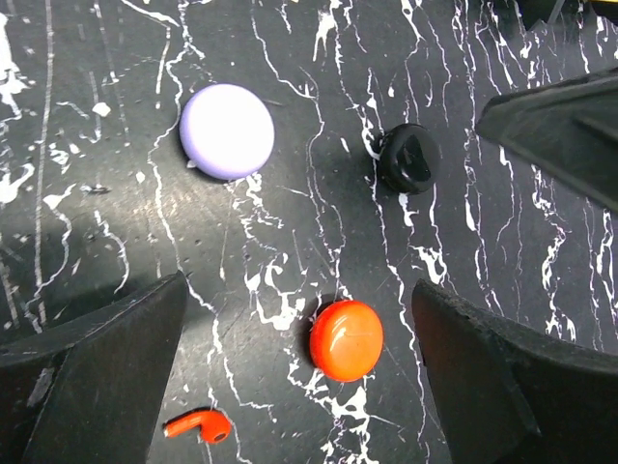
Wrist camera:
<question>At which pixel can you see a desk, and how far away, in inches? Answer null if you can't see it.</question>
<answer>117,222, 7.3 inches</answer>
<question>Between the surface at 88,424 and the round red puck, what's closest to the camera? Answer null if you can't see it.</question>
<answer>surface at 88,424</answer>
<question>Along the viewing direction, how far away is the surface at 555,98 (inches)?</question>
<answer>6.0</answer>
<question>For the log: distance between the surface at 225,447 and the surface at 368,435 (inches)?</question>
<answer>4.0</answer>
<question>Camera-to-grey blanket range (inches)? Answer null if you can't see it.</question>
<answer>null</answer>
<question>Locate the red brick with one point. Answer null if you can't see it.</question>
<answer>null</answer>
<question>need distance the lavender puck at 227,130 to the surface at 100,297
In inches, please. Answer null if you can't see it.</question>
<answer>4.0</answer>
